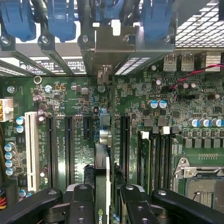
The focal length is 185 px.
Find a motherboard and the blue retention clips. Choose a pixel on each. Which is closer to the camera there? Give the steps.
Motherboard: pixel (68, 98), depth ≈ 20.3 cm
Blue retention clips: pixel (17, 19), depth ≈ 7.8 cm
Comparison: 7.8 < 20.3
Closer: blue retention clips
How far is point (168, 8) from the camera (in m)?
0.08
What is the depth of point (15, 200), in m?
0.20
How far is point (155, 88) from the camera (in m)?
0.20
